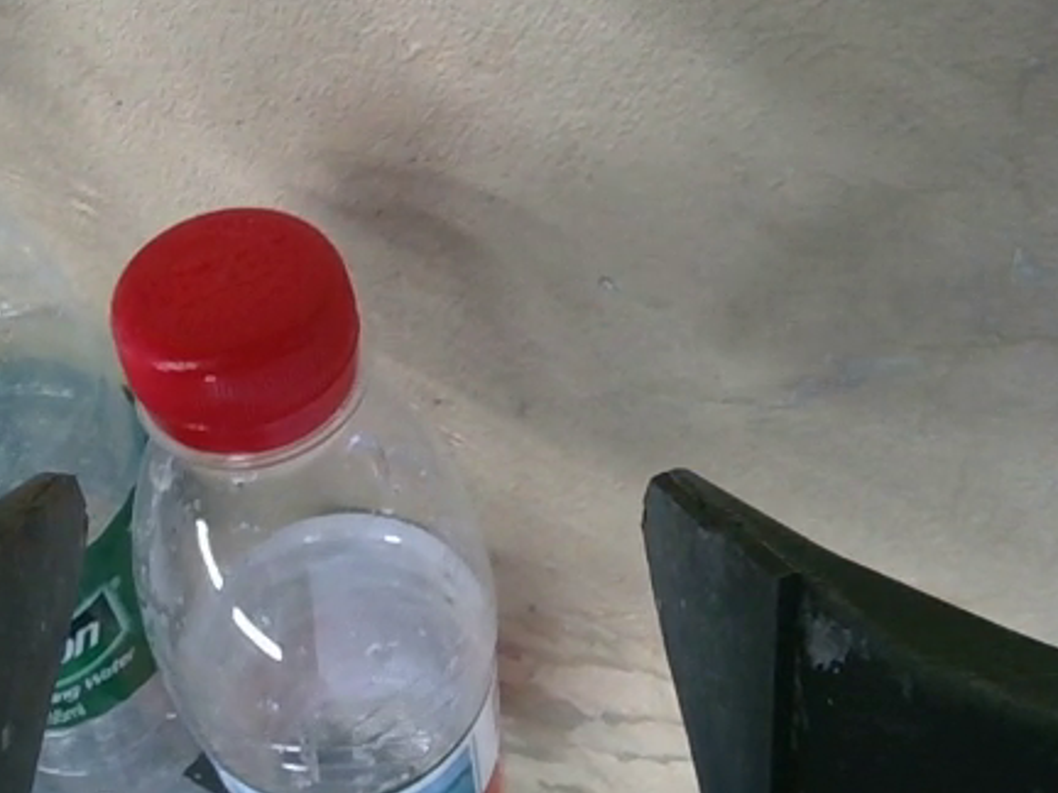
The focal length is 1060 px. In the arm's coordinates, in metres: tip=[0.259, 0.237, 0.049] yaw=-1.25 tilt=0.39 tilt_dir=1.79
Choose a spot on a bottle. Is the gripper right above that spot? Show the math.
Bottle: at (312, 564)
Going straight down, the gripper lands at: (451, 308)
Error right in the picture ~ -0.009 m
Error up in the picture ~ -0.022 m
Picture right, in the arm's axes = (cos(yaw), sin(yaw)) = (cos(-1.25), sin(-1.25)) = (0.315, -0.949)
Picture up, in the arm's axes = (-sin(yaw), cos(yaw)) = (0.949, 0.315)
Move = error right * picture right + error up * picture up = -0.009 * (0.315, -0.949) + (-0.022) * (0.949, 0.315) = (-0.024, 0.002) m
New position = tip + move = (0.259, 0.237) + (-0.024, 0.002) = (0.235, 0.239) m
Distance to move = sqrt((-0.024)**2 + 0.002**2) = 0.024 m
Lined up (within 0.02 m)? 0.024 >= 0.02, so no
